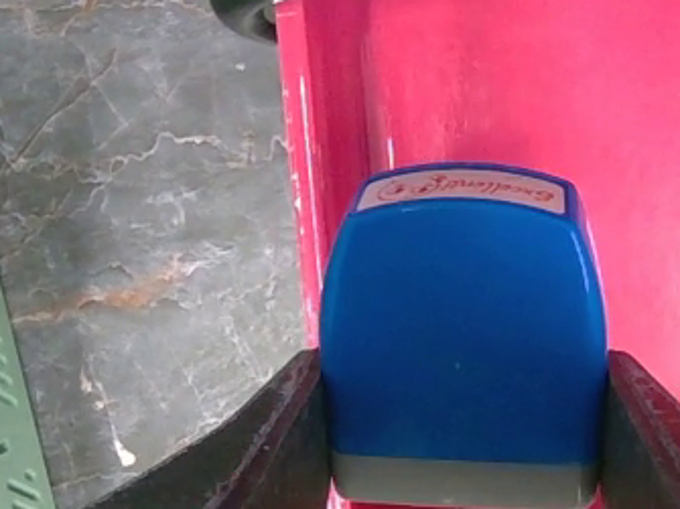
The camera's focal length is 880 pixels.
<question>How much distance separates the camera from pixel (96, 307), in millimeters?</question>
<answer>279</answer>
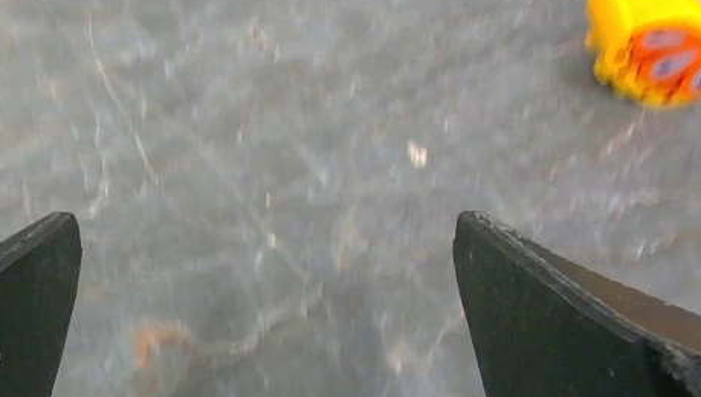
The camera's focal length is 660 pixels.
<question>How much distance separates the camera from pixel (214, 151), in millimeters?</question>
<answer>254</answer>
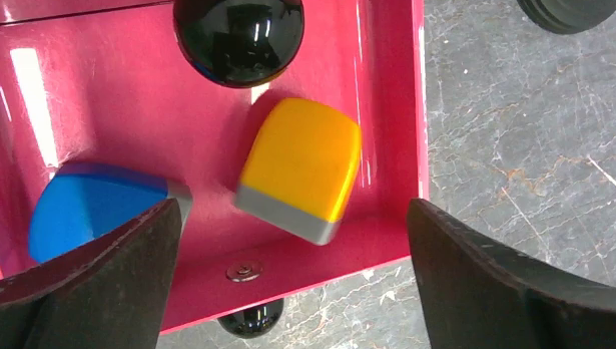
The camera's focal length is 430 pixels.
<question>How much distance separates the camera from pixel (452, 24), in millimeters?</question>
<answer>294</answer>
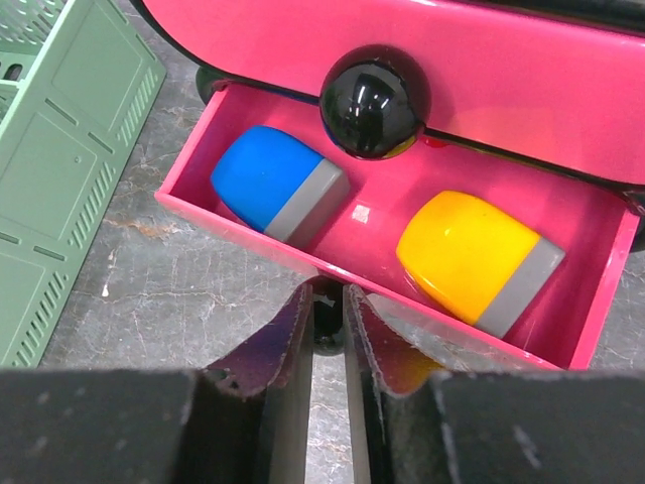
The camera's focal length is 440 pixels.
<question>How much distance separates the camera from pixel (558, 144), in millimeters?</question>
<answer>122</answer>
